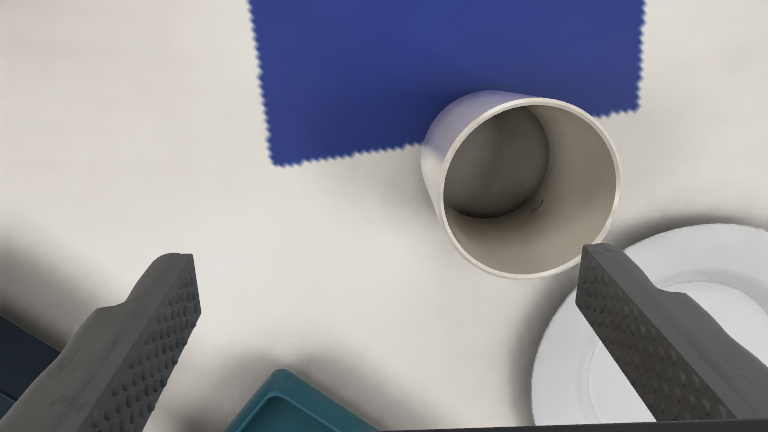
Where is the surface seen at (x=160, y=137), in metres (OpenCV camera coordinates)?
(-0.135, -0.047, 0.337)

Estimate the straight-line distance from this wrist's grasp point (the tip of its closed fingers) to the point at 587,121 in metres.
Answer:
0.137

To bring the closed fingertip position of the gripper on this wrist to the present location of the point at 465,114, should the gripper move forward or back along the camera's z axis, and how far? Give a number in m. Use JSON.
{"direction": "forward", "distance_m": 0.109}

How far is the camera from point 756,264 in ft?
1.177

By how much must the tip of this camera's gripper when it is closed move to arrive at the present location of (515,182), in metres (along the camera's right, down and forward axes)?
(0.080, -0.039, 0.184)

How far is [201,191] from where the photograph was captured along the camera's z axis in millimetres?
347

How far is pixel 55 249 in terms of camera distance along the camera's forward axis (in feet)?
1.161

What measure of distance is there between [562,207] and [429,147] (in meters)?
0.081

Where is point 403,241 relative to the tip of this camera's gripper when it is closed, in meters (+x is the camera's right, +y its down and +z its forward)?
(0.011, -0.002, 0.198)

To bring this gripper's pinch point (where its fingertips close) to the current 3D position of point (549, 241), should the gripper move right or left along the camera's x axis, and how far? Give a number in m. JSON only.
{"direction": "right", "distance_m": 0.085}

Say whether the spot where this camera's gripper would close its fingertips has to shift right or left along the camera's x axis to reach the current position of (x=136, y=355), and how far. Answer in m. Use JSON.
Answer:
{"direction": "left", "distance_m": 0.054}

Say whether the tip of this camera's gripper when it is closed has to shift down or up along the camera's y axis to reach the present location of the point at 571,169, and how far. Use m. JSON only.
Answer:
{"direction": "up", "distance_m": 0.044}

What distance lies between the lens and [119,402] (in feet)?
0.354

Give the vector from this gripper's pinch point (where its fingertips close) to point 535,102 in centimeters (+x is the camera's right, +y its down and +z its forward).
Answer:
(6.4, -6.8, 8.2)

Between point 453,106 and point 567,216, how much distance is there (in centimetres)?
8.8

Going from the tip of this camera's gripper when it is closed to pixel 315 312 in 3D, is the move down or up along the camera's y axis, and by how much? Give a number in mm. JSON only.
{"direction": "down", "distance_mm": 46}

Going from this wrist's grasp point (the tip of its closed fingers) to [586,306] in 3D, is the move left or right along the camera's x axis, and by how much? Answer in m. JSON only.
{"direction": "right", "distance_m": 0.055}

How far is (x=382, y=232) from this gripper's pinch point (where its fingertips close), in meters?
0.196

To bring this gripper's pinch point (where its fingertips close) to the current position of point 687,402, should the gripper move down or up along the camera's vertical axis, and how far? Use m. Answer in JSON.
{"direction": "down", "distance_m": 0.018}

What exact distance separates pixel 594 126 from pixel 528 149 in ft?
0.304
